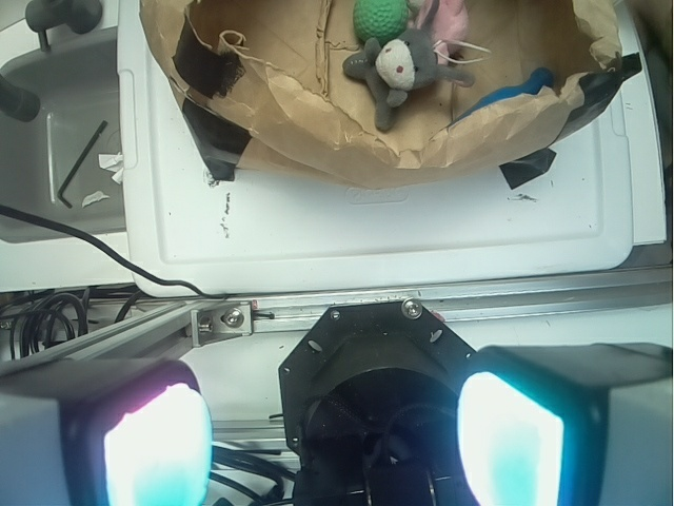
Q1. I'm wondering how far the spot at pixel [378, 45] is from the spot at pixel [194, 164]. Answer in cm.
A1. They're about 17.9cm apart.

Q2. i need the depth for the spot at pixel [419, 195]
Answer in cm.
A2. 28.6cm, roughly.

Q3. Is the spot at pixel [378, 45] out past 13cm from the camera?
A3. Yep.

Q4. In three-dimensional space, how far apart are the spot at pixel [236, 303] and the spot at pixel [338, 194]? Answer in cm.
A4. ~12.5cm

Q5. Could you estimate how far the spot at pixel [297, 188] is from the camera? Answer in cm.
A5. That's 29.2cm.

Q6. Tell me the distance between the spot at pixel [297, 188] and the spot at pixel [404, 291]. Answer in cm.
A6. The distance is about 12.4cm.

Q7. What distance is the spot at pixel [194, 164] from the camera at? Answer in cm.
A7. Around 29.6cm.

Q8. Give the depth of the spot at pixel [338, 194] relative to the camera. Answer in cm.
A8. I'd say 29.1cm.

